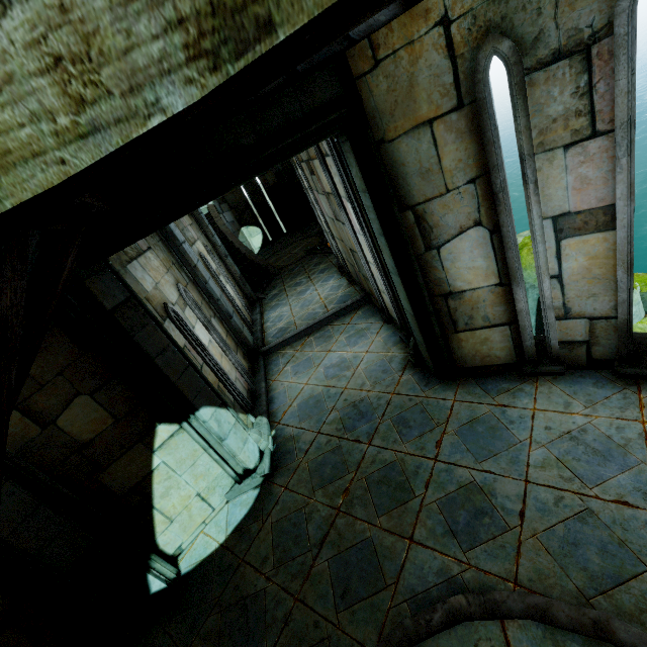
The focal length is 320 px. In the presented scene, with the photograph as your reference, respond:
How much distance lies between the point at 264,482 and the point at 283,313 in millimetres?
5506

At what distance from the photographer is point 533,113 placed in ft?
9.04

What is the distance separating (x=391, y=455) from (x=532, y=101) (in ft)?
13.1

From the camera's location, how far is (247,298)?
35.3 ft

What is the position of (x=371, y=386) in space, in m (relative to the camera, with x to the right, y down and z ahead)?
(0.81, 1.06, 5.44)

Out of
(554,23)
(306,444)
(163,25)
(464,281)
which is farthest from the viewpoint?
(306,444)

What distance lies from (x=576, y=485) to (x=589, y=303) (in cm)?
187

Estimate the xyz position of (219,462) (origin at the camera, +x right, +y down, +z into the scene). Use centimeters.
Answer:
(-145, 194, 452)

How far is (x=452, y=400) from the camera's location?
4500 mm

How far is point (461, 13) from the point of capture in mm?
2553

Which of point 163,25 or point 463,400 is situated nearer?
point 163,25

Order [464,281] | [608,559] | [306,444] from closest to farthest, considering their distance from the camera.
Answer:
[608,559], [464,281], [306,444]

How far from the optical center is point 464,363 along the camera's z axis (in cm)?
460

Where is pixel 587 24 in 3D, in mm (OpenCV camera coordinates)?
(1903, -2150, 2328)

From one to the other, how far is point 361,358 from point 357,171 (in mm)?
3544

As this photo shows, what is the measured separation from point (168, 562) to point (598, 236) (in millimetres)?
6075

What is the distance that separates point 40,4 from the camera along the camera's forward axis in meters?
0.74

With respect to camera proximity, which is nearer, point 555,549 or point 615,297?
point 555,549

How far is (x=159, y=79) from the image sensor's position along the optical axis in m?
0.82

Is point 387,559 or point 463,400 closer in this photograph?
point 387,559

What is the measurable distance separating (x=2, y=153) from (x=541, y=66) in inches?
137

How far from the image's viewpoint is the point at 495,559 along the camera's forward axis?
2.92m

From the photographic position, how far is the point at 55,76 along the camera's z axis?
31.4 inches
